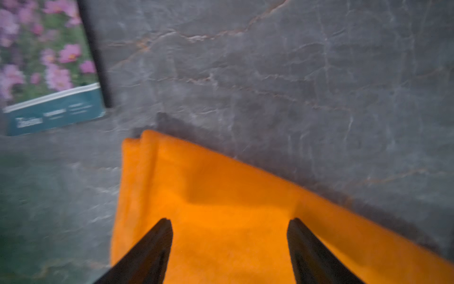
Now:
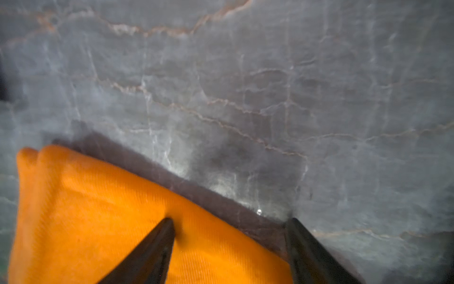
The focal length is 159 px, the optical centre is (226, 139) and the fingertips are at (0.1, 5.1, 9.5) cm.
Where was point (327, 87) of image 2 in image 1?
[358, 48]
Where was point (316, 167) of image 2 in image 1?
[359, 117]
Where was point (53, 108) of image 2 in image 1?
[143, 106]
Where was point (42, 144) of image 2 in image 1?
[134, 135]
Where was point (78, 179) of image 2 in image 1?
[169, 150]
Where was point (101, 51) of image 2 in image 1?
[180, 57]
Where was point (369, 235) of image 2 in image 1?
[424, 175]
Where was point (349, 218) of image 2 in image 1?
[400, 160]
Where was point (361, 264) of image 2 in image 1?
[423, 208]
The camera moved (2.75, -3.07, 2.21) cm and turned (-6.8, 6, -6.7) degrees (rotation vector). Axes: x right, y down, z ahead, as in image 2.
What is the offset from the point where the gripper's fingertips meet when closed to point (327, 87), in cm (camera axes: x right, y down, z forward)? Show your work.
Same point in image 1: (358, 48)
Lens distortion: small, but non-square pixels can throw off triangulation
Depth by eye ≈ 7.6 cm
Right of the camera ≈ 4.8 cm
Down from the camera ≈ -2.3 cm
From the fingertips = (right, down, depth) - fingertips = (4.8, -2.3, 7.6) - (0.1, 5.1, 9.5) = (4.7, -7.4, -1.9) cm
Between the fingers? no
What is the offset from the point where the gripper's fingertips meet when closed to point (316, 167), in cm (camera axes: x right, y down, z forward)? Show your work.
Same point in image 1: (359, 117)
Lens distortion: small
Corrected for the turn = (359, 117) rotated by (6.8, -6, 6.7) degrees = (337, 114)
Parallax in y = 114 - 167 = -53 px
Pixels from centre = 114 - 139 = -25 px
Depth = (focal length · move down - pixels from centre · move ahead) / parallax = (159 · (-3.07) - (-25) · 2.21) / (-53) = (-488.13 - (-55.25)) / (-53) = -432.88 / (-53) = 8.2 cm
Right of the camera = (x - centre x) · depth / focal length = (316 - 226) · 8.2 / 159 = 4.6 cm
Down from the camera = (y - centre y) · depth / focal length = (167 - 139) · 8.2 / 159 = 1.4 cm
From the fingertips = (right, down, depth) - fingertips = (4.6, 1.4, 8.2) - (0.1, 5.1, 9.5) = (4.5, -3.7, -1.3) cm
Between the fingers? no
